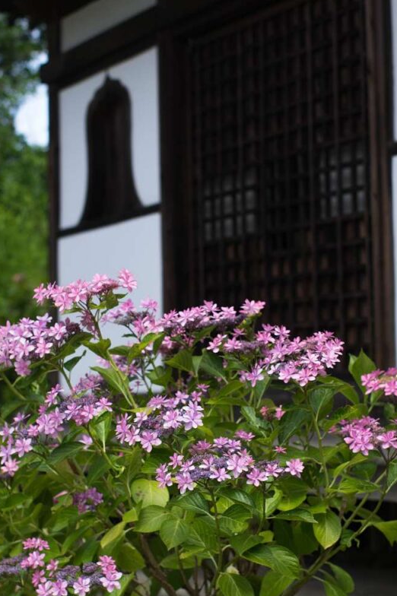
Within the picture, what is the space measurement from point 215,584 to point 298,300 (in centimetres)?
270

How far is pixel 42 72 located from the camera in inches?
292

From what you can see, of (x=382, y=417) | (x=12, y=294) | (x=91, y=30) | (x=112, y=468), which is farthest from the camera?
(x=12, y=294)

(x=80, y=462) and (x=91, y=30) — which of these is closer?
(x=80, y=462)

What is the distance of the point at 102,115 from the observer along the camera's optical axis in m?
6.98

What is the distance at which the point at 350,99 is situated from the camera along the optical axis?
532 cm

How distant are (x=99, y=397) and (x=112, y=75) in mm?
4055

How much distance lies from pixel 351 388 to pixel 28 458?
3.19 feet

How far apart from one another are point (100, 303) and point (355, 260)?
2482 mm

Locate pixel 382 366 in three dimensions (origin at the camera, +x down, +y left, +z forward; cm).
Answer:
(32, -85, 488)

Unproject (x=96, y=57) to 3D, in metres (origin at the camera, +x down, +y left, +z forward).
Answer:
(-1.57, 0.67, 6.87)

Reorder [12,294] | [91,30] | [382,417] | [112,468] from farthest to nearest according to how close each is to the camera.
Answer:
[12,294] → [91,30] → [382,417] → [112,468]

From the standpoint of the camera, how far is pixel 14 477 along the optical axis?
3.28 m

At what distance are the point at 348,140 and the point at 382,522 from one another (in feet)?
8.40

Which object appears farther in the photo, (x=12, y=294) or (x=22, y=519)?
(x=12, y=294)

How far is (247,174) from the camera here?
5.98 meters

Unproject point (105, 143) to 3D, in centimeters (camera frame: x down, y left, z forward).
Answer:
(-103, 62, 699)

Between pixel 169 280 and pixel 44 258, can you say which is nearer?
pixel 169 280

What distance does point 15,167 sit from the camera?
65.6 feet

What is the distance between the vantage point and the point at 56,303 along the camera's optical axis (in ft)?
9.67

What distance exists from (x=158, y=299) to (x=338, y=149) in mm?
1599

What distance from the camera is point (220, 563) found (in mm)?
2844

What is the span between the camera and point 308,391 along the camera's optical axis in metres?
2.96
